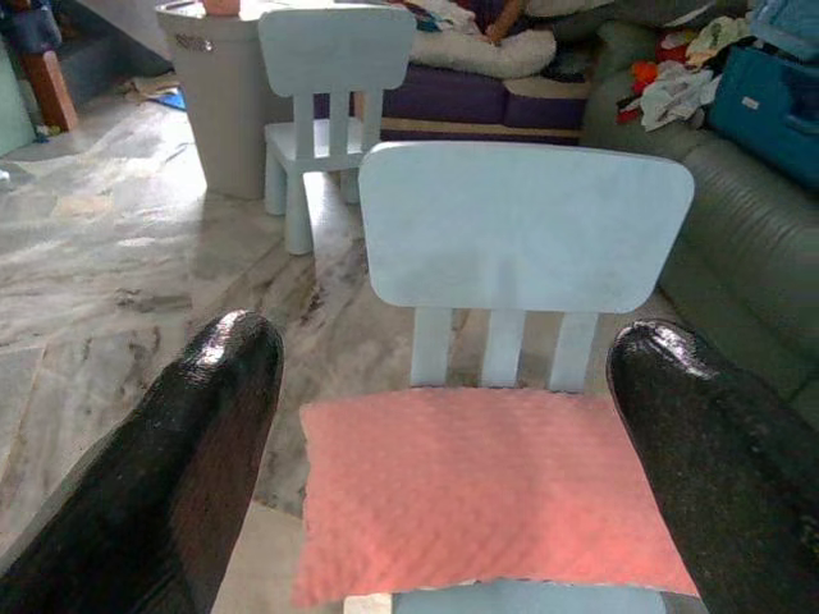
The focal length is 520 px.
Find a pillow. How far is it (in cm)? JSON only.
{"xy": [493, 491], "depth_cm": 52.8}
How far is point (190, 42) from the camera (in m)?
1.400
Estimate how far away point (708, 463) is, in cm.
7.2
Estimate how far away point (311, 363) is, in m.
1.150
